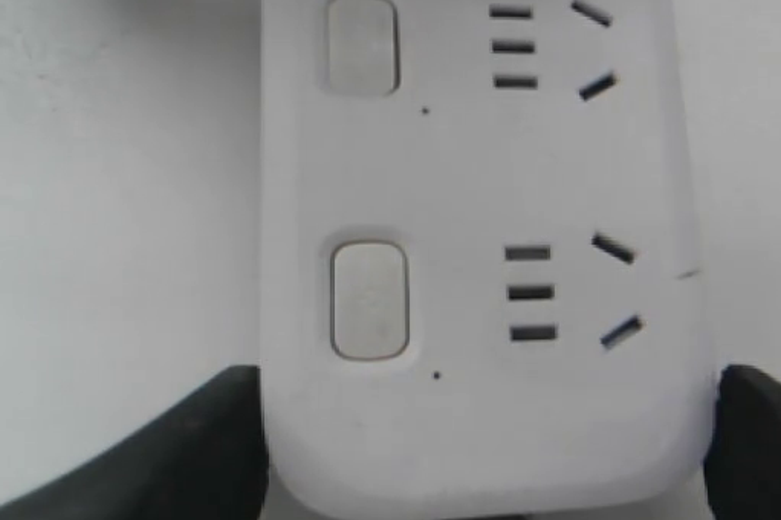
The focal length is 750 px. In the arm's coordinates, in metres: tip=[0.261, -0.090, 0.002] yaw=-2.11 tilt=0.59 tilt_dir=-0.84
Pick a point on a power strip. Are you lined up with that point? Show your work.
Power strip: at (486, 337)
Spot straight below the gripper: (496, 451)
Offset right in the picture ≈ -0.004 m
Offset up in the picture ≈ 0.017 m
Picture right, in the arm's axes = (cos(yaw), sin(yaw)) = (cos(-2.11), sin(-2.11)) = (-0.513, -0.858)
Picture up, in the arm's axes = (-sin(yaw), cos(yaw)) = (0.858, -0.513)
Move = offset right · picture right + offset up · picture up = -0.004 · (-0.513, -0.858) + 0.017 · (0.858, -0.513) = (0.017, -0.005) m
New position = tip + move = (0.261, -0.090) + (0.017, -0.005) = (0.278, -0.095) m
Length of the move = √(0.017² + (-0.005)²) = 0.018 m
Lined up (within 0.02 m)? 0.018 < 0.02, so yes
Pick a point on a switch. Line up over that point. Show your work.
Switch: at (369, 269)
Spot straight below the gripper: (496, 451)
Offset right in the picture ≈ -0.022 m
Offset up in the picture ≈ 0.027 m
Picture right, in the arm's axes = (cos(yaw), sin(yaw)) = (cos(-2.11), sin(-2.11)) = (-0.513, -0.858)
Picture up, in the arm's axes = (-sin(yaw), cos(yaw)) = (0.858, -0.513)
Move = offset right · picture right + offset up · picture up = -0.022 · (-0.513, -0.858) + 0.027 · (0.858, -0.513) = (0.034, 0.005) m
New position = tip + move = (0.261, -0.090) + (0.034, 0.005) = (0.295, -0.085) m
Length of the move = √(0.034² + 0.005²) = 0.034 m
Lined up already (within 0.02 m)? 0.034 ≥ 0.02, so no
